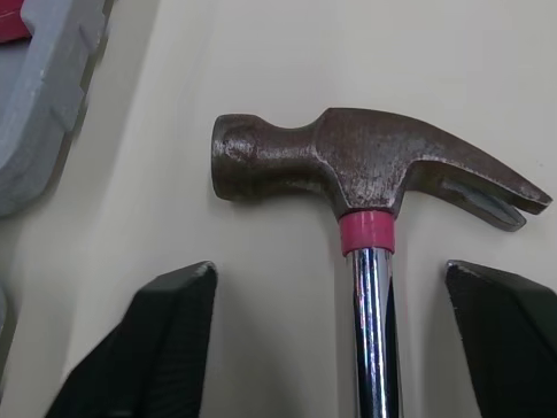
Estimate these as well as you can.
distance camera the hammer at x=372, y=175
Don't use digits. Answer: ten centimetres
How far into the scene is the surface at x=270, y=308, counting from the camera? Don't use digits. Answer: ten centimetres
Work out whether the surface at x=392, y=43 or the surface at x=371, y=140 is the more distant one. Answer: the surface at x=392, y=43
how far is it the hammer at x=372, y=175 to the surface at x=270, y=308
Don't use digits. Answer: four centimetres
